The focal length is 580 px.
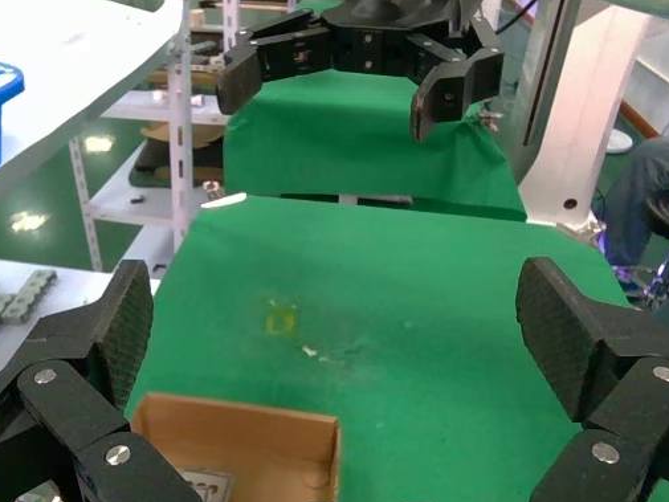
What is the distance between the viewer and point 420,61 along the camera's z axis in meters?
0.317

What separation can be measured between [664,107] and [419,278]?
3088mm

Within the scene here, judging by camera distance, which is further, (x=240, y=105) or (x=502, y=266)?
(x=502, y=266)

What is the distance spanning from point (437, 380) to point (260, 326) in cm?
20.6

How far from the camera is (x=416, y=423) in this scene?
577 millimetres

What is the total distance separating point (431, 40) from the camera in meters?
0.315

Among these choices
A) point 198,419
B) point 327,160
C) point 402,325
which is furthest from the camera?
point 327,160

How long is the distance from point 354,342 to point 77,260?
1.700 m

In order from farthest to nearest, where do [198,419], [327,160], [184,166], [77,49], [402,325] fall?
[327,160]
[184,166]
[402,325]
[77,49]
[198,419]

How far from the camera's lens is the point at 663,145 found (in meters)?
1.949

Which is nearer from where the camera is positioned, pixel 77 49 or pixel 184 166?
pixel 77 49

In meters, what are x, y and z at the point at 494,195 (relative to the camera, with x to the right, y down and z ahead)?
(0.364, -0.128, 1.347)

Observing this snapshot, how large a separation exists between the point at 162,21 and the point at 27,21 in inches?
5.92

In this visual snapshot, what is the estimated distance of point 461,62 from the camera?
27.6cm

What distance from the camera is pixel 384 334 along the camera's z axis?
0.675m

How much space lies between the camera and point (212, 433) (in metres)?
0.517

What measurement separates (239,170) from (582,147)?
1.133 m

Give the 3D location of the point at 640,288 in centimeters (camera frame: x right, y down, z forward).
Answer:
(108.5, 13.1, 213.0)

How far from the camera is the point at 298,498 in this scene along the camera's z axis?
492 mm

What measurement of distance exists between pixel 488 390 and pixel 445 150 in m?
0.843

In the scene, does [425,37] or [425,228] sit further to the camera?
[425,228]

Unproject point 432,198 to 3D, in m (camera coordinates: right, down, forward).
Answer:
(0.236, -0.130, 1.422)

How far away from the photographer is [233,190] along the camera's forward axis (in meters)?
1.416
